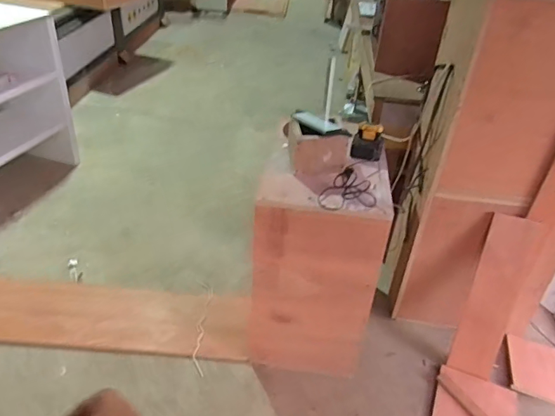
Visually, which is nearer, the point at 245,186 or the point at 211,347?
the point at 211,347

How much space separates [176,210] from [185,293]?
587 mm

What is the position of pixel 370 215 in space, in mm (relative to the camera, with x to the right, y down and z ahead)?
(267, 23, 1333)

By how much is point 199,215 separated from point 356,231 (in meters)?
1.311

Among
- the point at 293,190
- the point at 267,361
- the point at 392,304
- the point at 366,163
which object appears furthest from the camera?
the point at 392,304

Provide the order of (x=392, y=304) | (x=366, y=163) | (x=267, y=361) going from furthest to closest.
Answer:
(x=392, y=304) → (x=267, y=361) → (x=366, y=163)

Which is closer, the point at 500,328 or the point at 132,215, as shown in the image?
the point at 500,328

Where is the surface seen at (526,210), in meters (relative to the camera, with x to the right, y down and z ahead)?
(0.894, 0.011, 1.682)

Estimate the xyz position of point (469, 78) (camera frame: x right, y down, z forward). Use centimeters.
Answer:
(60.3, -40.9, 147.0)

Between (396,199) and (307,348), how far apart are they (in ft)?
2.453

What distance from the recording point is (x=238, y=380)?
5.654 ft

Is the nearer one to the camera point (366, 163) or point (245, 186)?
point (366, 163)

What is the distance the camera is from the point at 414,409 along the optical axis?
1.681 metres

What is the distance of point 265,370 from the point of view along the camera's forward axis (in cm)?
176.6

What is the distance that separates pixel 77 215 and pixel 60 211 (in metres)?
0.121

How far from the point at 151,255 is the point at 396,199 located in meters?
1.207

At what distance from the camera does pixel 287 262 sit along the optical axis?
1.537 metres

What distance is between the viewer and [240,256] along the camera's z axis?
2224 millimetres

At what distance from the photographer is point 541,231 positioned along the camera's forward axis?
169.7cm

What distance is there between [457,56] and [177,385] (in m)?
1.527

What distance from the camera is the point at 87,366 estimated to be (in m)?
1.727

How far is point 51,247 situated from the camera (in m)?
2.262

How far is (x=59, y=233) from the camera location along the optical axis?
2.369 m
